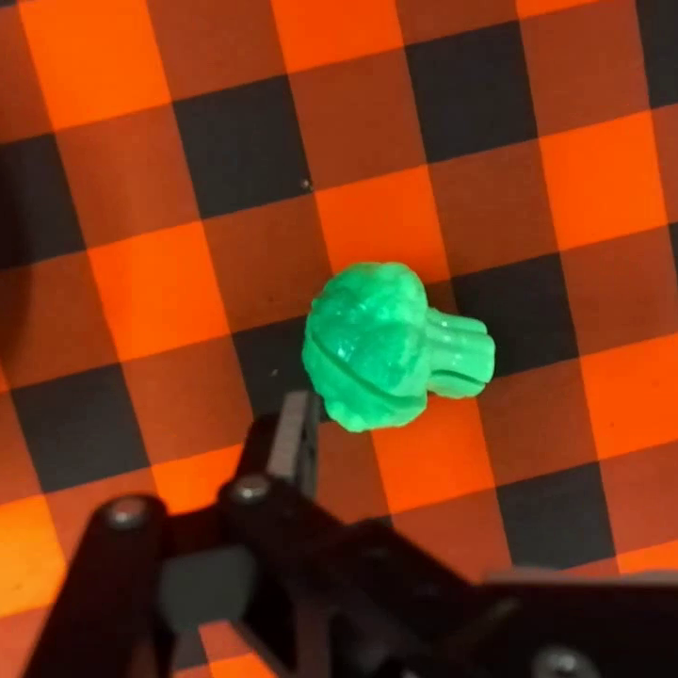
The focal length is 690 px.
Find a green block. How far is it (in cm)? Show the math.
Pixel: (373, 347)
Edge pixels: (360, 264), (423, 411)
Apparent size = √((423 − 360)² + (411 − 264)²) = 160 px
True size ≈ 5.0 cm
Depth = focal length × true size / apparent size = 690 × 5.0 / 160 = 21.6 cm
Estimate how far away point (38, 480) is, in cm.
25.0
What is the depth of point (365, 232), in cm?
24.3
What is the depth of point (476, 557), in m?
0.263
